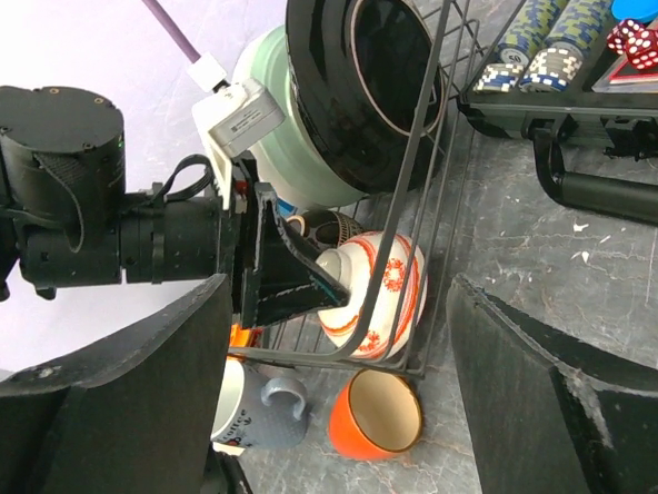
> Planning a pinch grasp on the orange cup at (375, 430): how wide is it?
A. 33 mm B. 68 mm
B.
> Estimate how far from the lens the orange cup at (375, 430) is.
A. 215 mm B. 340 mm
B.
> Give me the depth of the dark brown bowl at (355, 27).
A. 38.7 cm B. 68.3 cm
A.
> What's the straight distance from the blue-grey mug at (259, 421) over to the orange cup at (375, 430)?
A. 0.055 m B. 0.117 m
B.
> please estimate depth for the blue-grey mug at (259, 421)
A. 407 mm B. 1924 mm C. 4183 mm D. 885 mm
A.
